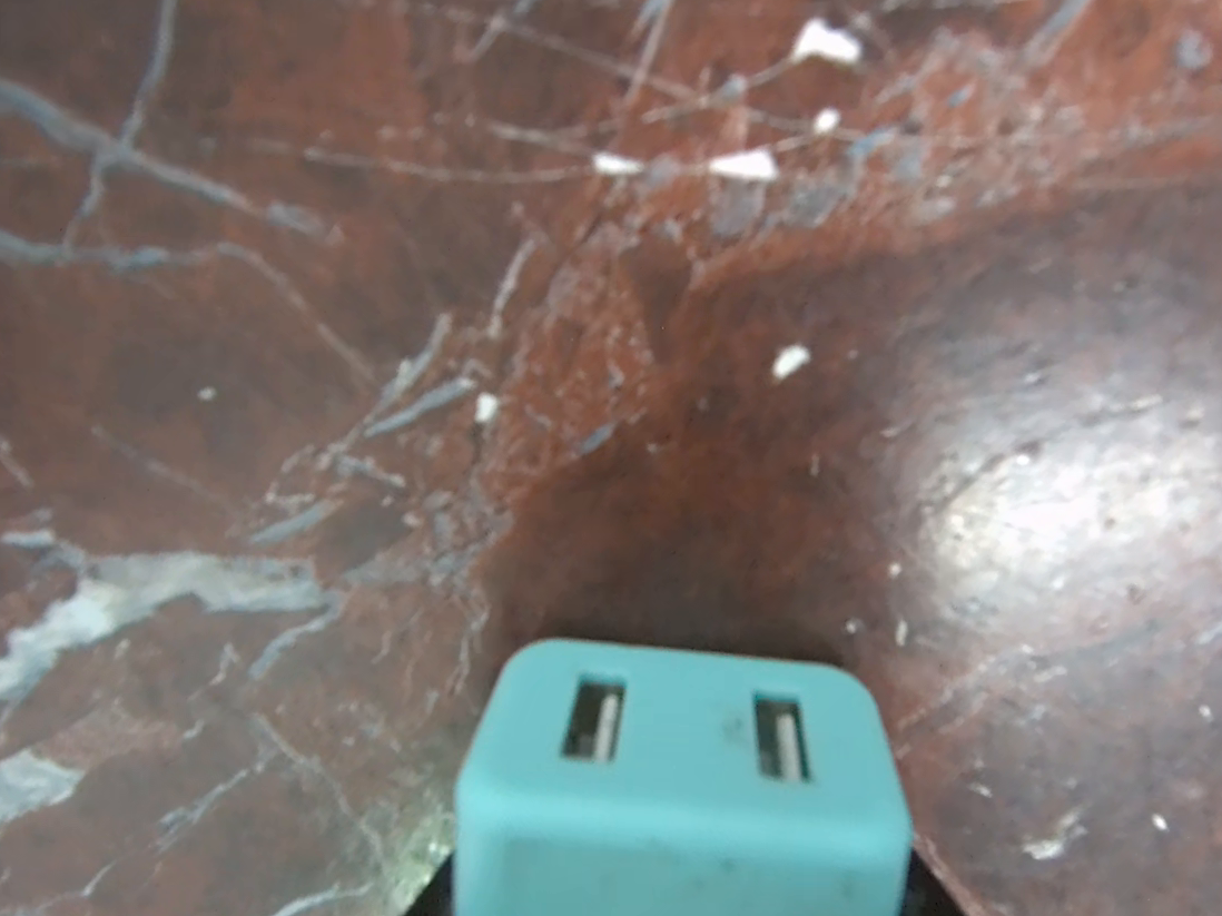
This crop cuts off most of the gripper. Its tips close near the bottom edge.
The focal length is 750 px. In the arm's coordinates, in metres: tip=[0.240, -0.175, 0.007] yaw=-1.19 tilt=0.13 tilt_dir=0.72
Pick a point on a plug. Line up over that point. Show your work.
Plug: pixel (685, 820)
Where the gripper would land: (679, 896)
Gap right in the picture ≈ 0.001 m
Gap up in the picture ≈ 0.031 m
Picture right, in the arm's axes = (cos(yaw), sin(yaw)) = (cos(-1.19), sin(-1.19)) = (0.372, -0.928)
Picture up, in the arm's axes = (-sin(yaw), cos(yaw)) = (0.928, 0.372)
Move = gap right × picture right + gap up × picture up = 0.001 × (0.372, -0.928) + 0.031 × (0.928, 0.372) = (0.029, 0.011) m
Goal = tip + move = (0.240, -0.175) + (0.029, 0.011) = (0.269, -0.164) m
Distance to move = √(0.029² + 0.011²) = 0.031 m
Already lined up (within 0.02 m)? 0.031 ≥ 0.02, so no
